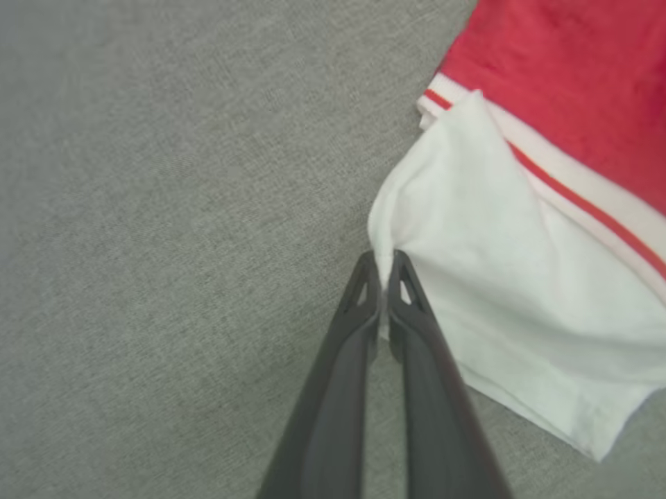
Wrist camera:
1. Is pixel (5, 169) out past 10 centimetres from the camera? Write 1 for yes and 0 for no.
1
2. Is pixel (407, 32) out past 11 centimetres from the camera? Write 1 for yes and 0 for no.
1
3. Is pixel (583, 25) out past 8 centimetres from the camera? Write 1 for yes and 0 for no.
1
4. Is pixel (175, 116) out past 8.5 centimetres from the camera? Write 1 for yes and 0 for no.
1
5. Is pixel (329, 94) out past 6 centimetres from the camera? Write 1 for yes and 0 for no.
1
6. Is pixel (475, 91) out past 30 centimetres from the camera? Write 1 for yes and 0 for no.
0
